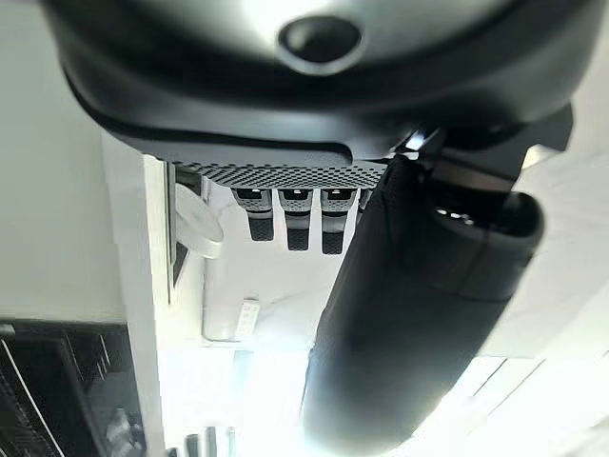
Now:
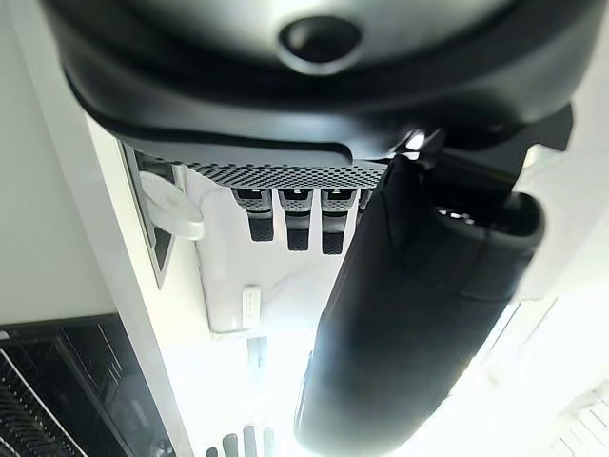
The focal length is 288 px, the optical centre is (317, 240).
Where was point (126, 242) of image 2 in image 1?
[152, 258]
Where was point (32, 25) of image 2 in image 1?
hidden
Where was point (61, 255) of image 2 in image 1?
[84, 260]
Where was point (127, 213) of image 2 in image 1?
[156, 229]
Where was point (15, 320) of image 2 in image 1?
[25, 317]
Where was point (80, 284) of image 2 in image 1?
[96, 289]
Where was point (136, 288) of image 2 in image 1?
[152, 302]
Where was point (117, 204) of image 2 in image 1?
[151, 221]
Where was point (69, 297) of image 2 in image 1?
[83, 300]
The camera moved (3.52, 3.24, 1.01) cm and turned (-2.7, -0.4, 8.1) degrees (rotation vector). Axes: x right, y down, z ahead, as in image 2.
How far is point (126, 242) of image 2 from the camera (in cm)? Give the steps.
In image 1: (152, 258)
Lens distortion: small
With the camera's turn undone = (152, 258) rotated by (2.7, 0.4, -8.1) degrees = (158, 267)
Disparity in x = 158 − 126 = 32 px
Pixels from centre = 158 − 317 = -159 px
Depth = (focal length × move right − pixels from centre × move ahead) ÷ disparity = (288 × 3.52 − (-159) × 1.01) ÷ 32 = (1013.76 − (-160.59)) ÷ 32 = 1174.35 ÷ 32 = 36.7 cm
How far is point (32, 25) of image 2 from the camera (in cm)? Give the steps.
In image 1: hidden, so can't triangulate
Estimated depth ≈ 22.8 cm
